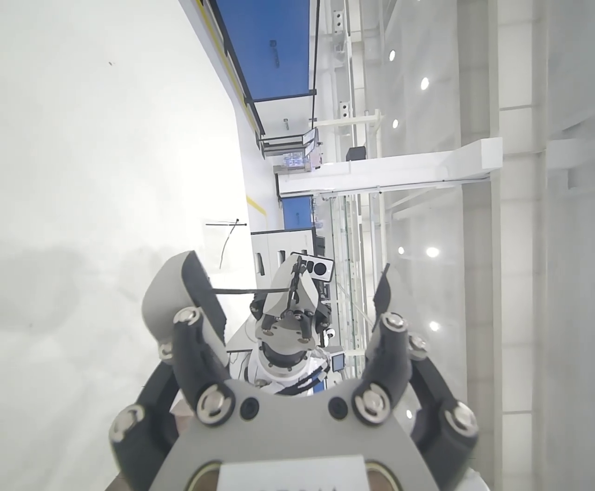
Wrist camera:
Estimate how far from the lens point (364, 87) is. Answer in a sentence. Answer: The range from the camera to point (364, 87) is 12.9 ft.
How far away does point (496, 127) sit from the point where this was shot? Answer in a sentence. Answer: Point (496, 127) is at a depth of 6.3 ft.
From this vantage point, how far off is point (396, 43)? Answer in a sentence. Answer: The image puts point (396, 43) at a depth of 10.8 ft.
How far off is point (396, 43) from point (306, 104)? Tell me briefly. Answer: Straight-line distance, point (306, 104) to point (396, 43): 6.7 ft.
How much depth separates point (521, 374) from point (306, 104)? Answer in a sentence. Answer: Subtracting the depth of point (521, 374) from that of point (306, 104) gives 3.2 ft.
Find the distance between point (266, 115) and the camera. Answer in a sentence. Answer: The image puts point (266, 115) at a depth of 10.1 ft.
